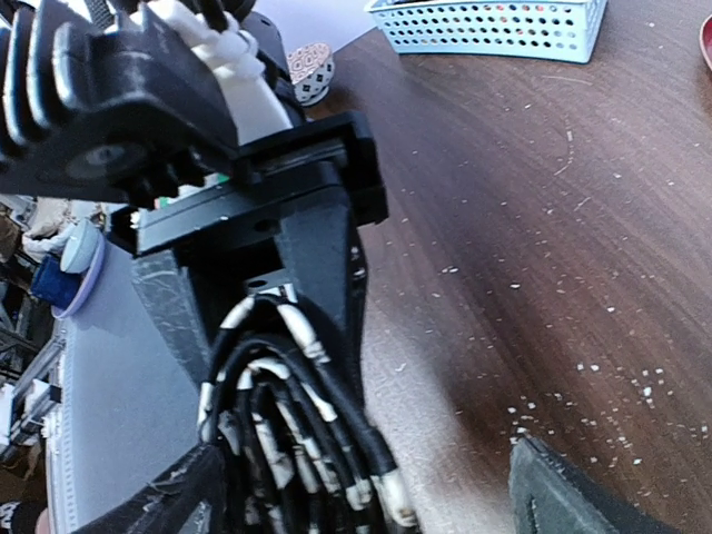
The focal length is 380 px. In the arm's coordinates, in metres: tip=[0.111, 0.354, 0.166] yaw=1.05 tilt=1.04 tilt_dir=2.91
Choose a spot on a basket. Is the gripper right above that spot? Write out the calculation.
Basket: at (545, 30)
Spot straight below the gripper: (367, 467)
Error right in the image ≈ 0.166 m
Error up in the image ≈ 0.374 m
Image right, in the arm's axes = (cos(yaw), sin(yaw)) = (cos(1.05), sin(1.05)) = (0.498, 0.867)
Image up, in the arm's axes = (-sin(yaw), cos(yaw)) = (-0.867, 0.498)
Move = error right · image right + error up · image up = 0.166 · (0.498, 0.867) + 0.374 · (-0.867, 0.498) = (-0.242, 0.330) m
Goal = tip + move = (0.111, 0.354) + (-0.242, 0.330) = (-0.131, 0.684) m
Distance to move = √((-0.242)² + 0.330²) = 0.409 m
Lined up (within 0.02 m)? 0.409 ≥ 0.02, so no
